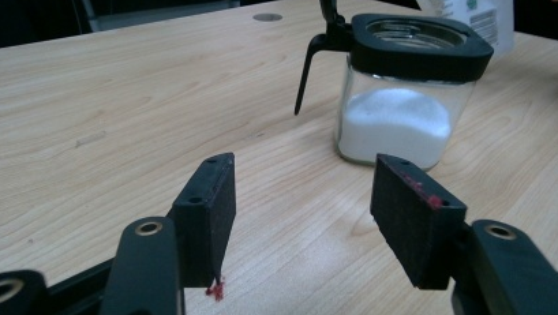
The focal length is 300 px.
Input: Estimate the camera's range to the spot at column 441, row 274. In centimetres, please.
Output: 7.2 centimetres from the camera.
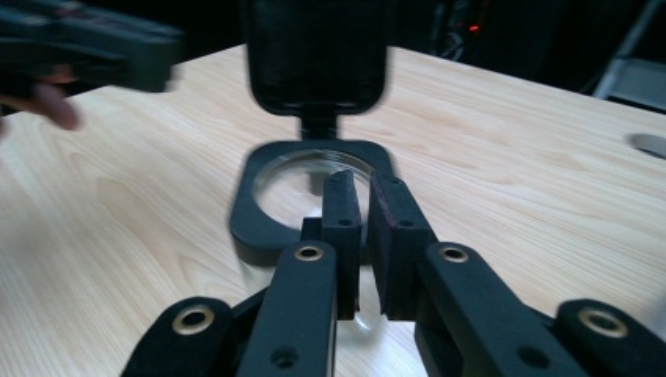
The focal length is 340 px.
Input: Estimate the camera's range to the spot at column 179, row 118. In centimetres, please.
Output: 36.9 centimetres from the camera.
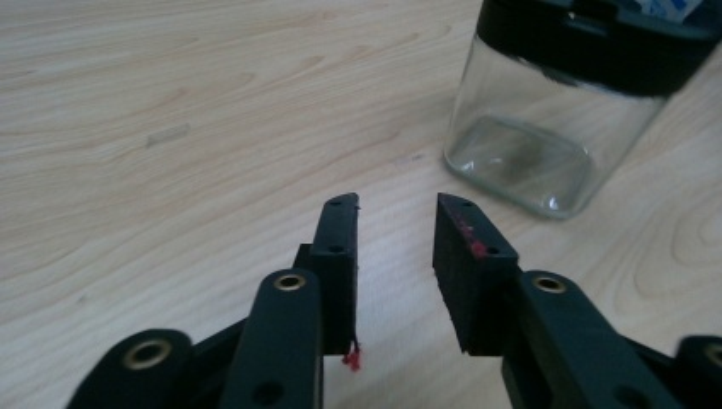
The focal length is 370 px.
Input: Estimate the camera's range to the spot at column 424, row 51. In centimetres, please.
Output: 27.0 centimetres from the camera.
